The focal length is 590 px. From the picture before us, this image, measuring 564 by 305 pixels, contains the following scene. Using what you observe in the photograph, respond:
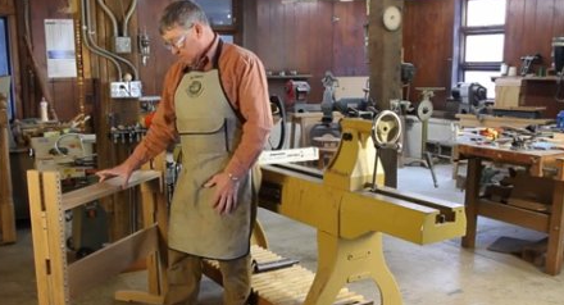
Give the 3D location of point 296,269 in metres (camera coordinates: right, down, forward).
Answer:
(0.07, 0.60, 3.01)

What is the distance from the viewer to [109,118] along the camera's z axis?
3.62 m

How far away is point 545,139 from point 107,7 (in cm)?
296

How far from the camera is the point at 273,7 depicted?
349 inches

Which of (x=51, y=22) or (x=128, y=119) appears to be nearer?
(x=128, y=119)

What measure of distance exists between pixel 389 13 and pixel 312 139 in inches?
84.7

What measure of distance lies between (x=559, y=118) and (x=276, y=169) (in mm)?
2866

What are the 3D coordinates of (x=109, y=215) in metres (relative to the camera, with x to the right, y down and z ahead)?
(-1.11, 0.41, 3.74)

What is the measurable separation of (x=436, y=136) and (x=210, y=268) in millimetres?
5420

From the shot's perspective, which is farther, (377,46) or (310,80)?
(310,80)

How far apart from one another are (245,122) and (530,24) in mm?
6135

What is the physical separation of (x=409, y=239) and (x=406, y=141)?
19.2 feet

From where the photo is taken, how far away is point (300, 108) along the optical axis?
761 centimetres

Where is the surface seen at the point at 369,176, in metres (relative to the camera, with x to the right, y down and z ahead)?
(0.33, 0.09, 2.26)

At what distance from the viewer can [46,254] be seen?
7.12 feet

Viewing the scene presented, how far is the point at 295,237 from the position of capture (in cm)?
438

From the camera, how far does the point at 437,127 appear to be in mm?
7793

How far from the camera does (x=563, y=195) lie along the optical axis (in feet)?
11.7

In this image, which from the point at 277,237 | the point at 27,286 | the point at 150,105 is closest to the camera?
the point at 27,286

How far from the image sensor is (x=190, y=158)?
2456 mm

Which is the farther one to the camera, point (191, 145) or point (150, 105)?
point (150, 105)

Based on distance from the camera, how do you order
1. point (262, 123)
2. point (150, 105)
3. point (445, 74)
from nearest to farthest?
point (262, 123) → point (150, 105) → point (445, 74)

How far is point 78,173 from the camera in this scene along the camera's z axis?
3.43m
